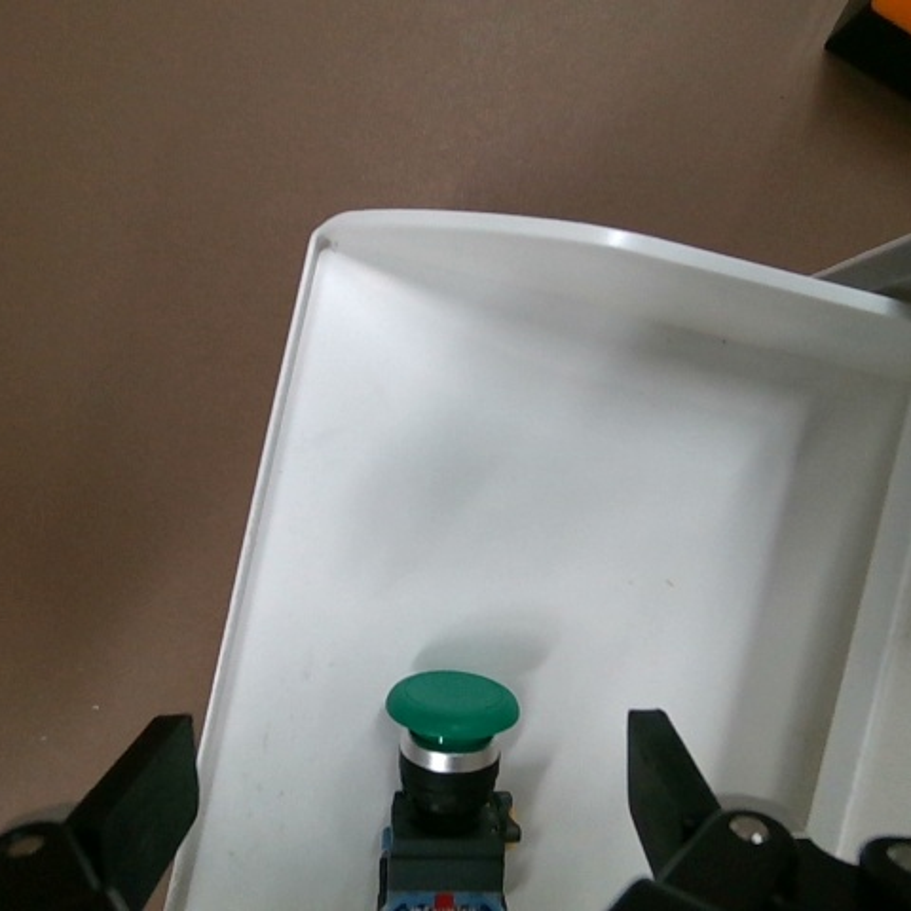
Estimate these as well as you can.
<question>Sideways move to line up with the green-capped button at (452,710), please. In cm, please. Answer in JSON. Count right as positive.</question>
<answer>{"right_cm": 0.9}</answer>
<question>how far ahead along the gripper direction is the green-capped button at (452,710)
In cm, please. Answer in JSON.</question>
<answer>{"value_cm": 3.5}</answer>
